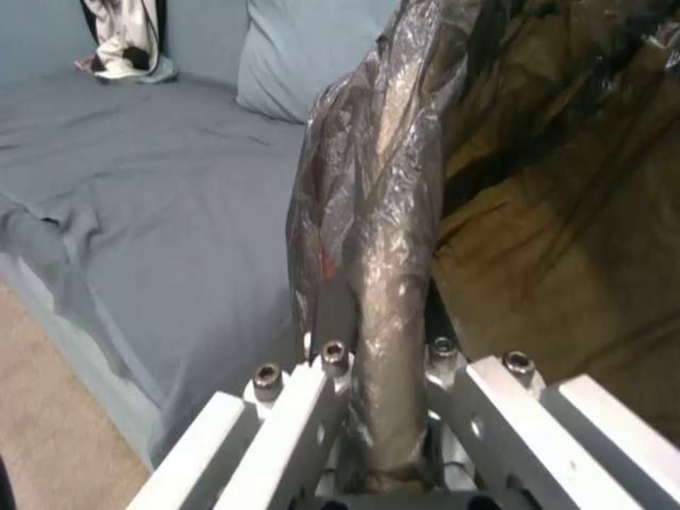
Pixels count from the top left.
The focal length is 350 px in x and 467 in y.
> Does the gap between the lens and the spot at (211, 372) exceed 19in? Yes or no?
no
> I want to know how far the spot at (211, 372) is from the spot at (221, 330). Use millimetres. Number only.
35
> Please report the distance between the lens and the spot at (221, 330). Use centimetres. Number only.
34.5
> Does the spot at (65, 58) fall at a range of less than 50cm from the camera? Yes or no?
no
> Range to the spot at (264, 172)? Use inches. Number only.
24.4
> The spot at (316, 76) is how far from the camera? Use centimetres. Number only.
78.0
